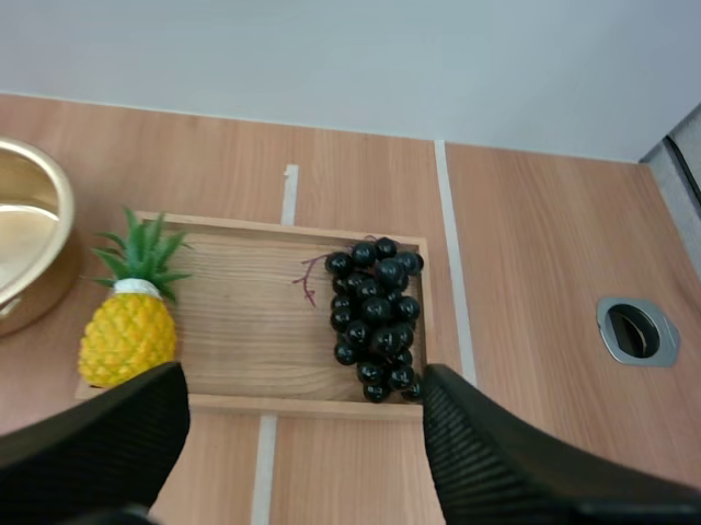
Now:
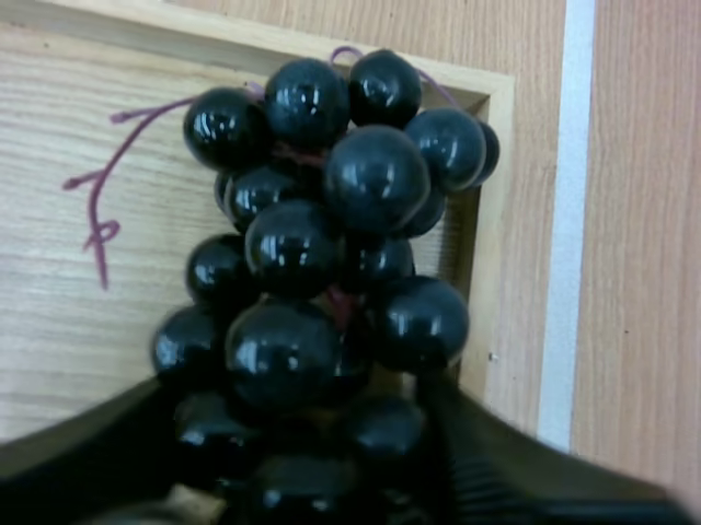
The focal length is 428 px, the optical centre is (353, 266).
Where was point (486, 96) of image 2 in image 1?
[417, 245]
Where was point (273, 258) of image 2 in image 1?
[366, 293]
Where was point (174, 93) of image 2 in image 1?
[308, 255]
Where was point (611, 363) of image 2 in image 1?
[485, 336]
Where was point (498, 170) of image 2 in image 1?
[426, 268]
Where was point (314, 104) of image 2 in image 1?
[367, 253]
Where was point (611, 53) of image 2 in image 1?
[462, 225]
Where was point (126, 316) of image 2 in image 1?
[303, 332]
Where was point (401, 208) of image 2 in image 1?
[399, 273]
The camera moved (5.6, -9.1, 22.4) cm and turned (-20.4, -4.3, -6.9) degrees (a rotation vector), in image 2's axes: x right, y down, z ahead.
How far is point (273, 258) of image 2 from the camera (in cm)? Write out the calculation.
In image 1: (366, 293)
Lens distortion: small
Without the rotation = (366, 293) rotated by (20.4, 4.3, 6.9) degrees = (406, 140)
Shift in x = 406 - 273 = 133 px
Pixels from centre = 406 - 353 = 53 px
Depth = (focal length * move right - pixels from centre * move ahead) / shift = (428 * 5.6 - 53 * 22.4) / 133 = (2396.8 - 1187.2) / 133 = 1209.6 / 133 = 9.1 cm
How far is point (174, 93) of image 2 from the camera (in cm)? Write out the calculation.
In image 1: (308, 255)
Lens distortion: small
Without the rotation = (308, 255) rotated by (20.4, 4.3, 6.9) degrees = (350, 91)
Shift in x = 350 - 174 = 176 px
Pixels from centre = 350 - 353 = -3 px
Depth = (focal length * move right - pixels from centre * move ahead) / shift = (428 * 5.6 - (-3) * 22.4) / 176 = (2396.8 - (-67.2)) / 176 = 2464 / 176 = 14.0 cm
